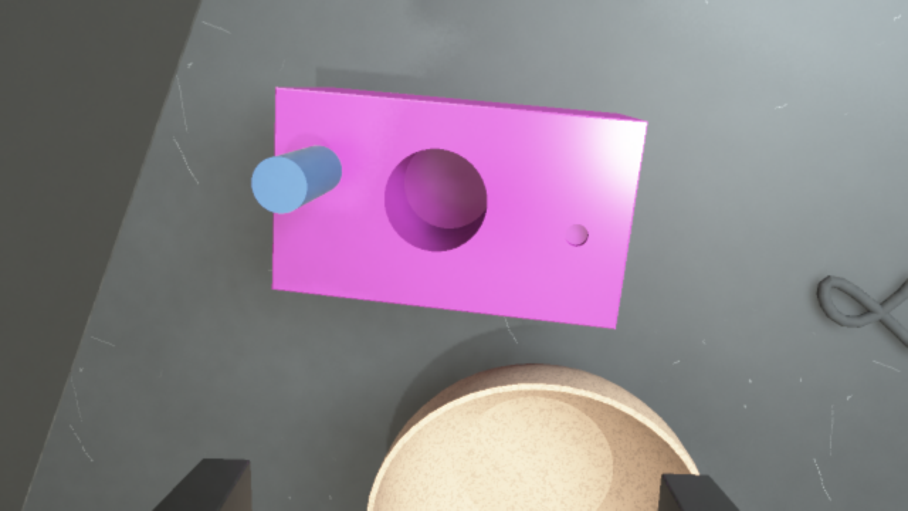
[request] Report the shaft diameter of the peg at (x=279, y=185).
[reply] 1.6 cm
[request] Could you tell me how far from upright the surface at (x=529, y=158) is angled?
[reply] 90 deg
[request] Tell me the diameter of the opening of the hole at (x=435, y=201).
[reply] 3.5 cm
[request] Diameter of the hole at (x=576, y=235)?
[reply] 0.8 cm
